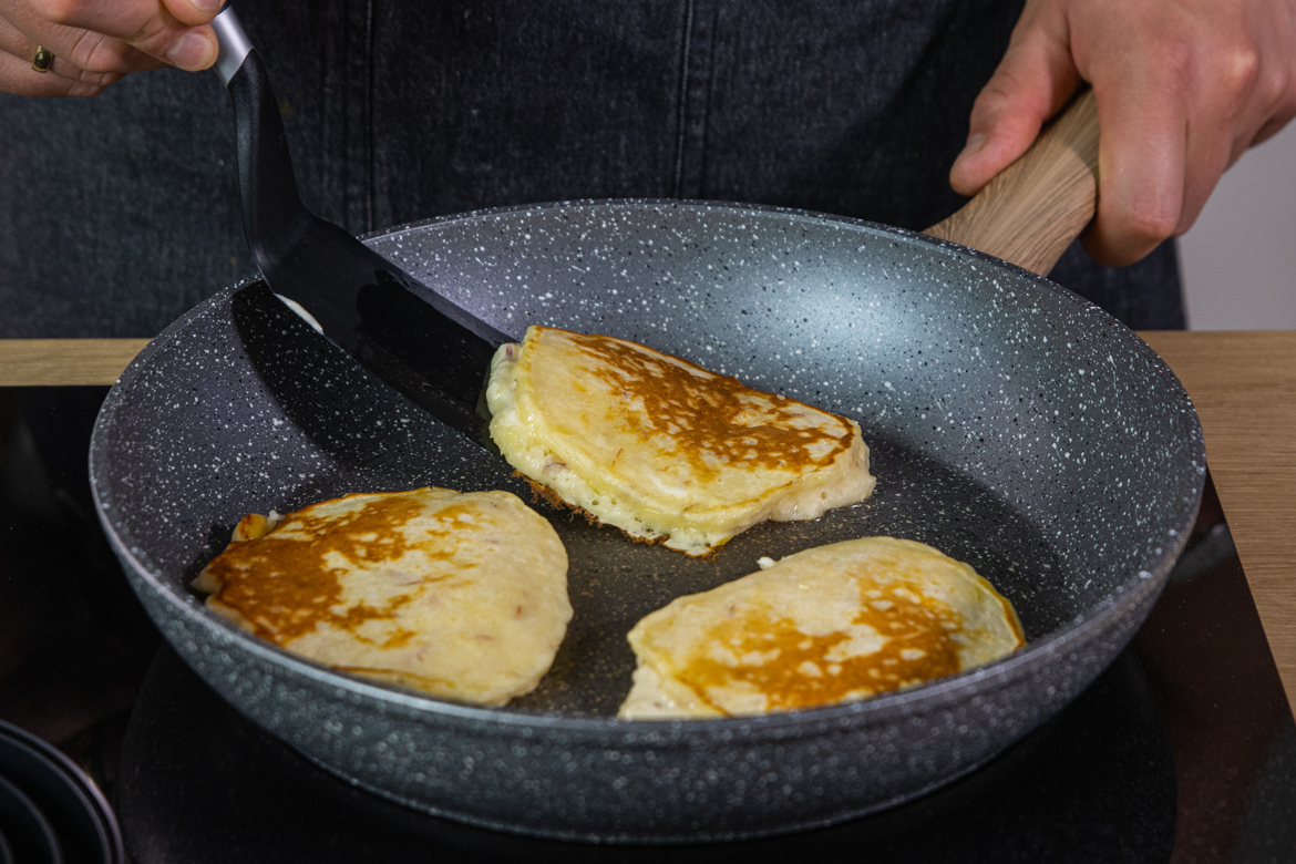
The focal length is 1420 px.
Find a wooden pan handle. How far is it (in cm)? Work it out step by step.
Pixel: (1036, 196)
Edge pixels: (985, 252), (1097, 106)
Apparent size = sqrt((1097 - 985)**2 + (252 - 106)**2) = 184 px
Actual size ~ 5.5 cm
Distance from the camera = focal length * actual size / apparent size = 1420 * 5.5 / 184 = 42.4 cm
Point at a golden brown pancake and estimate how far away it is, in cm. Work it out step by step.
Pixel: (816, 631)
Edge pixels: (634, 674), (1004, 600)
Apparent size = sqrt((1004 - 634)**2 + (674 - 600)**2) = 377 px
Actual size ~ 8.4 cm
Distance from the camera = focal length * actual size / apparent size = 1420 * 8.4 / 377 = 31.6 cm
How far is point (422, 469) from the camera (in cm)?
39.4
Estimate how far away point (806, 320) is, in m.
0.438
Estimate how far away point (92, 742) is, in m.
0.306
